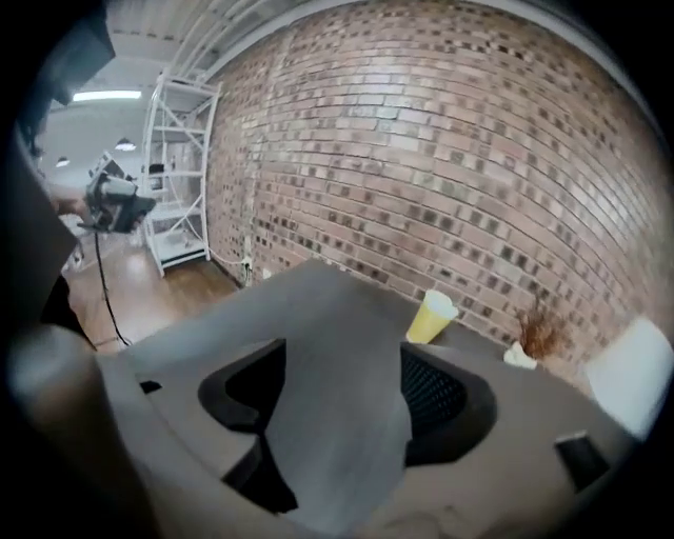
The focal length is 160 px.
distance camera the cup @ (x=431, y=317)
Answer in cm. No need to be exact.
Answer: 31
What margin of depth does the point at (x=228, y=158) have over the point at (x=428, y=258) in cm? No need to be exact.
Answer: 44
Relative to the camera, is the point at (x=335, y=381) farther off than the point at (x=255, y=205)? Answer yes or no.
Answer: No.
